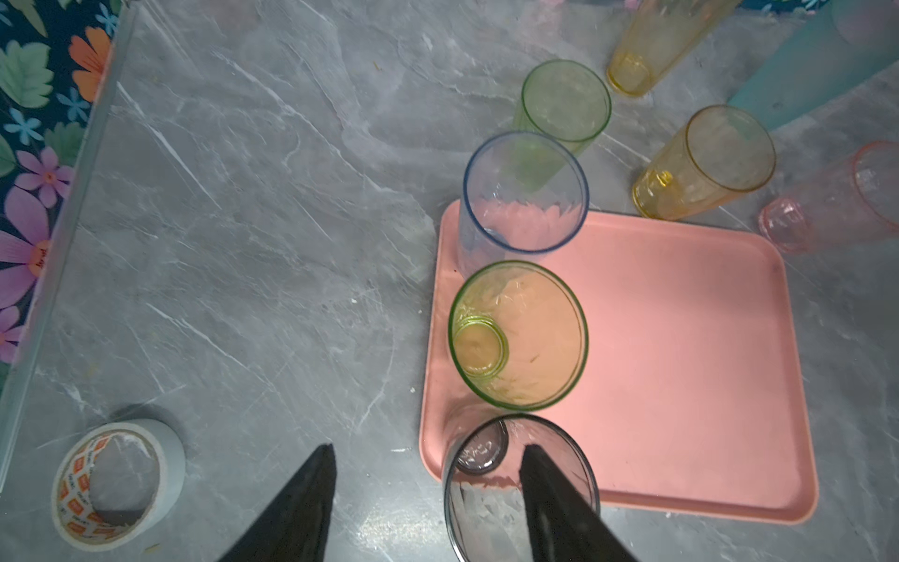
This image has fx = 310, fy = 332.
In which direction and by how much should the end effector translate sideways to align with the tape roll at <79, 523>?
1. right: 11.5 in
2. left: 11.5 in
2
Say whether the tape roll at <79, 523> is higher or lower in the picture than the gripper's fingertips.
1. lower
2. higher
1
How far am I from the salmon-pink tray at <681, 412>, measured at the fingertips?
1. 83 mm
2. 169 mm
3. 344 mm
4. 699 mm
3
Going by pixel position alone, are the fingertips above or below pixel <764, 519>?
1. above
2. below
1
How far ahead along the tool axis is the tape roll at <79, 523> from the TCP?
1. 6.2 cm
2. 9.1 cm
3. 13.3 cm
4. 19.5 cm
2
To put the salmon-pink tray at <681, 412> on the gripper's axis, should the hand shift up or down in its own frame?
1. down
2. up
1
